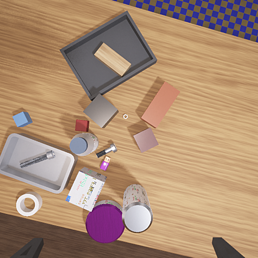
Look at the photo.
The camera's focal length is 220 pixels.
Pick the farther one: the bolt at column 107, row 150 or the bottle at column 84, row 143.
The bolt
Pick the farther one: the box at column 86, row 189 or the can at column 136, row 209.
The box
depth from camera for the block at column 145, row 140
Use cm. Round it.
46 centimetres
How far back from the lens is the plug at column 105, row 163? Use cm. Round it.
49 centimetres
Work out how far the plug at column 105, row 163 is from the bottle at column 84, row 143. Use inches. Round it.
4 inches
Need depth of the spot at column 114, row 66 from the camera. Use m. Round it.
0.48 metres
